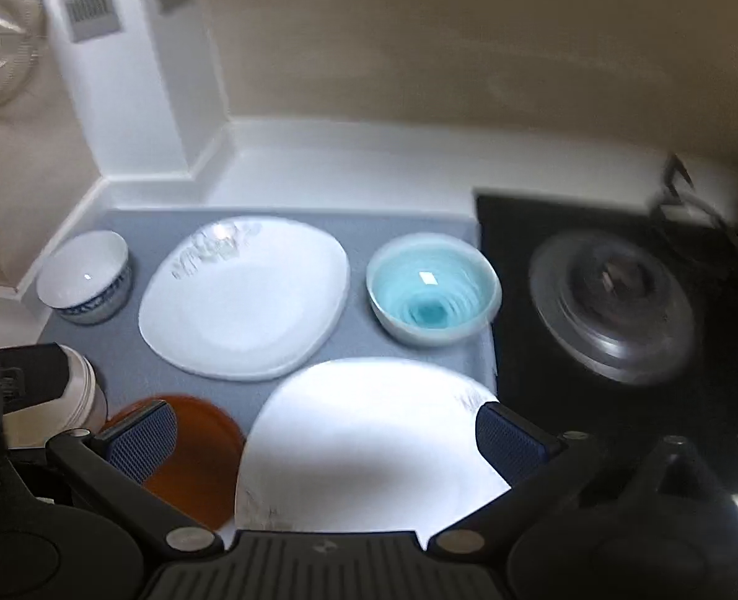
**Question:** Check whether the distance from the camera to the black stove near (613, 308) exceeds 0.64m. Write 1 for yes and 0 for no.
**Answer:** 0

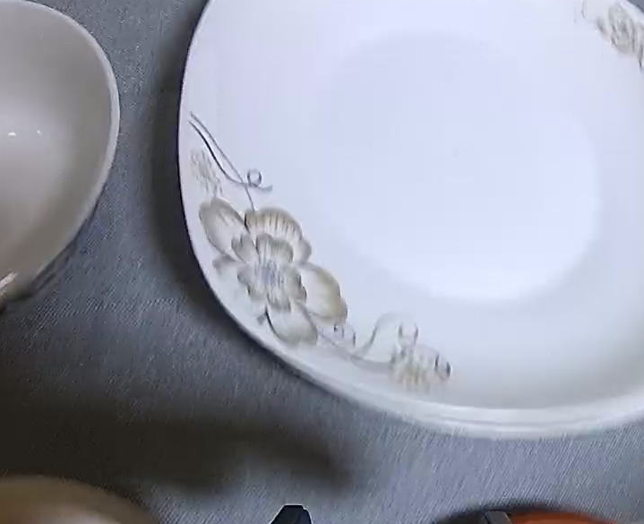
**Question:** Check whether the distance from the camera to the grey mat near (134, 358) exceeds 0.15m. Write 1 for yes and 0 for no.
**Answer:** 1

